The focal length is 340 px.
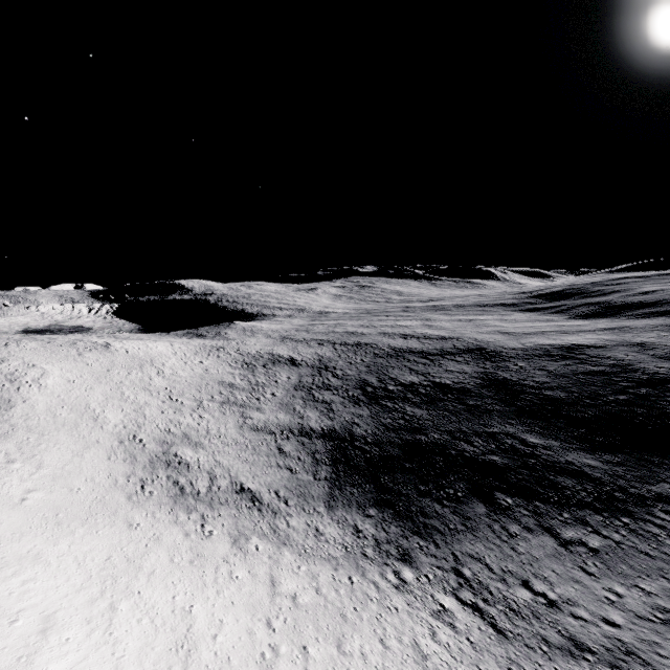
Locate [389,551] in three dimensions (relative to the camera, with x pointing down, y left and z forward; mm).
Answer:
(18553, -4717, 28750)

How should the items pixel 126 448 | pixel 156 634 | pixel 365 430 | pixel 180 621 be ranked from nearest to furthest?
pixel 156 634 → pixel 180 621 → pixel 126 448 → pixel 365 430

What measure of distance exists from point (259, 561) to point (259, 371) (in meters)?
43.3

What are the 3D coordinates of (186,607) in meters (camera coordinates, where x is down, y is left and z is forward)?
(17.16, 9.32, 21.08)

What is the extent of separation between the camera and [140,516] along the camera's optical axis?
2962 centimetres

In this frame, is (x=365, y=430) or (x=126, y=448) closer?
(x=126, y=448)

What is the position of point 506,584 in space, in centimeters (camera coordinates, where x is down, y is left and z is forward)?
(1791, -1228, 2403)

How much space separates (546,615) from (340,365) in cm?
5334

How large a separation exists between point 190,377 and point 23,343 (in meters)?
26.5

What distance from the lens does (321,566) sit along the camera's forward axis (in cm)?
2681

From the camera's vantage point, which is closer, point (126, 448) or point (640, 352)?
point (126, 448)

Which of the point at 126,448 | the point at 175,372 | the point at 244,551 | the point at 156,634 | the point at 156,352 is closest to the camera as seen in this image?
the point at 156,634

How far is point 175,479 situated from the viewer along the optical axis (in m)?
35.1

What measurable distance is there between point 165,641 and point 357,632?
11089 millimetres

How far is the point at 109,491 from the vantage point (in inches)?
1241

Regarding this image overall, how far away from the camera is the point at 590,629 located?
19938 millimetres

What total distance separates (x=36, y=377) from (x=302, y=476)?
3775 cm

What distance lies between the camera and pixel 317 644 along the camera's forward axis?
19.7 m

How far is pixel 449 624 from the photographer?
21.6m

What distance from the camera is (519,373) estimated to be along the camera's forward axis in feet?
196

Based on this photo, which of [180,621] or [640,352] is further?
[640,352]

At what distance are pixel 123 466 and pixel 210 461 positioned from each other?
8.74 meters

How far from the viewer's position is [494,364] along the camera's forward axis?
65562 millimetres
